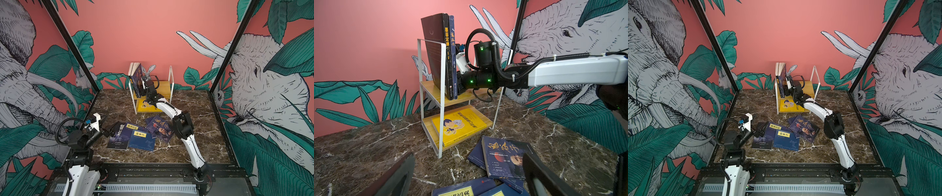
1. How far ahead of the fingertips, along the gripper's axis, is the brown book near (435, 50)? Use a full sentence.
The forward distance from the fingertips along the tool axis to the brown book near (435, 50) is 27 cm.
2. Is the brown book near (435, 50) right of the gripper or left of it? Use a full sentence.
From the hand's current position, the brown book near (435, 50) is to the left.
